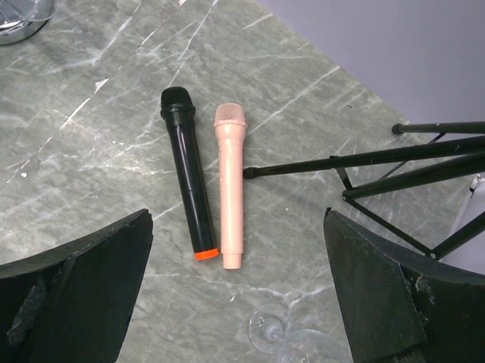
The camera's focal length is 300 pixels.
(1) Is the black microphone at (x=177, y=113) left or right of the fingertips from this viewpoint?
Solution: left
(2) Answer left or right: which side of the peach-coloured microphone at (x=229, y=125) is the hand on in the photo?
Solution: right
